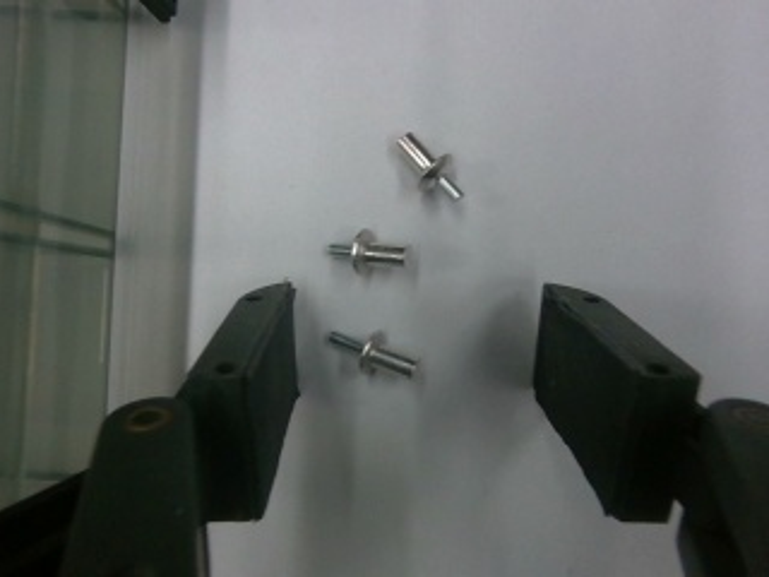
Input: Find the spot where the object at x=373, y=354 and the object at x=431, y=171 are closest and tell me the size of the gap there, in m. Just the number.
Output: 0.030
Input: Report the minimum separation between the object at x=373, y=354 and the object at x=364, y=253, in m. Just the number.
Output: 0.013
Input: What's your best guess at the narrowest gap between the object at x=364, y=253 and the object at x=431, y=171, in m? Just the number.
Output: 0.013
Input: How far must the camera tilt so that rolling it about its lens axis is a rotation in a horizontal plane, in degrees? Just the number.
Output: 2
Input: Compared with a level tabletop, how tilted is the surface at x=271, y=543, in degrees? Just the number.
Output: 0
